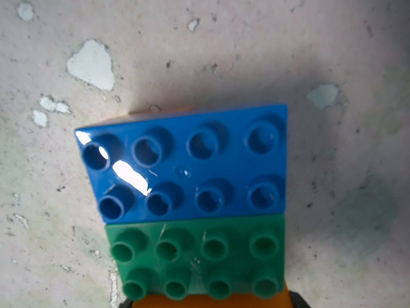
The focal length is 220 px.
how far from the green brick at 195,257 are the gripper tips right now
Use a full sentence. The green brick at 195,257 sits 0.032 m from the gripper's fingertips.
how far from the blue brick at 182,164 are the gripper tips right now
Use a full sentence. The blue brick at 182,164 sits 0.063 m from the gripper's fingertips.
